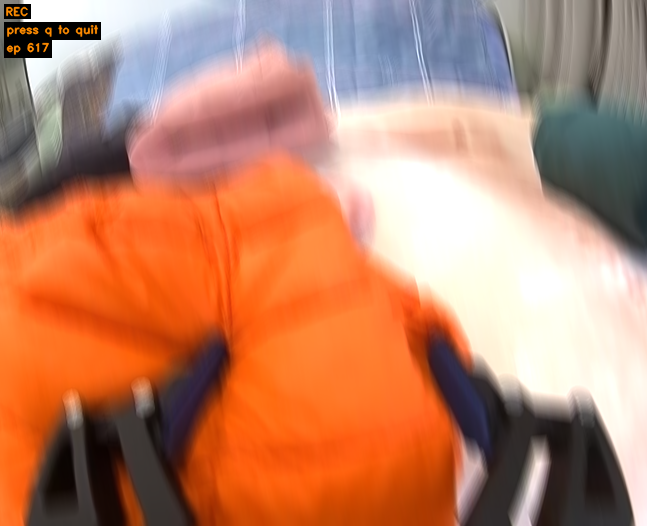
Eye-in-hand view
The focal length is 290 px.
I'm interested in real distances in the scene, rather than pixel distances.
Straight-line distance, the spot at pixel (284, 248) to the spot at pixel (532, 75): 134.7 cm.
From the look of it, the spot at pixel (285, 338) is 9.7 cm from the camera.
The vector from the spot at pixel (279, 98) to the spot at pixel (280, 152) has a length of 5.3 cm.
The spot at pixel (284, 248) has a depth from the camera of 12.2 cm.
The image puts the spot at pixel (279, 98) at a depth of 23.3 cm.
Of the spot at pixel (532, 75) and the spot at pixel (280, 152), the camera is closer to the spot at pixel (280, 152).
